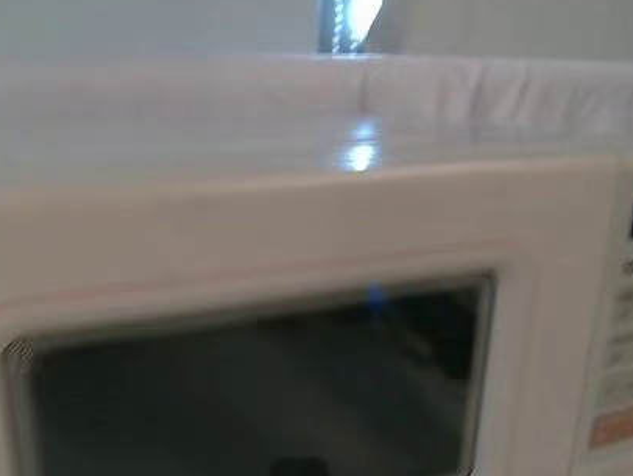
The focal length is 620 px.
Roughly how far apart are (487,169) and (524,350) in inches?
4.06

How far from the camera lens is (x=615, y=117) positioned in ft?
2.573

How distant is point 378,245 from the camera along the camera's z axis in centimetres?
26.4

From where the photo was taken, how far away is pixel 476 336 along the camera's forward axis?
0.316 m

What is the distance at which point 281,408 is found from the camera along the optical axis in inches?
10.79

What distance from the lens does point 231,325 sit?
24.9 centimetres

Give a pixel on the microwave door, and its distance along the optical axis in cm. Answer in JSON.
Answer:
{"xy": [258, 412], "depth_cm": 26.9}

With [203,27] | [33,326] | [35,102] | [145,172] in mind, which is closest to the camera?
[33,326]

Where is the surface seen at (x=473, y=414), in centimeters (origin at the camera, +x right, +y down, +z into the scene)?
(8.2, 9.3, 33.2)

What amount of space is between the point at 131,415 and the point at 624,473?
317 millimetres

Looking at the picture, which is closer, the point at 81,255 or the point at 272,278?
the point at 81,255

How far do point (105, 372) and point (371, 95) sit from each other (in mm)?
445

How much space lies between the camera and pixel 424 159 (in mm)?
284

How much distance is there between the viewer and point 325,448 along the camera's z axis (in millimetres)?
292

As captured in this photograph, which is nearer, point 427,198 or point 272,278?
point 272,278

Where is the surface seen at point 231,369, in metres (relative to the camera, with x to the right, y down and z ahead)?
(-0.036, 0.055, 0.256)

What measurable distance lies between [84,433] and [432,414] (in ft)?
0.567

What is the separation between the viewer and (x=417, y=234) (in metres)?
0.272
